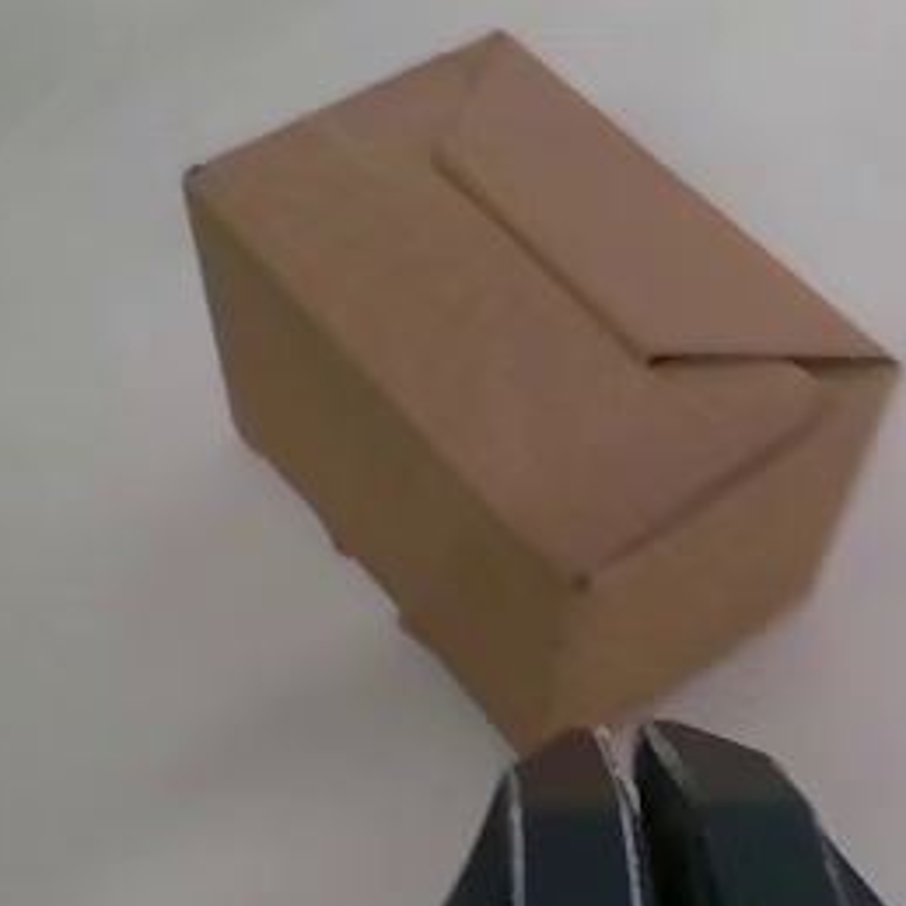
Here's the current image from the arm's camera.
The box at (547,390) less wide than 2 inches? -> nope
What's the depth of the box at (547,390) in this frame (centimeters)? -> ~19.3 centimeters
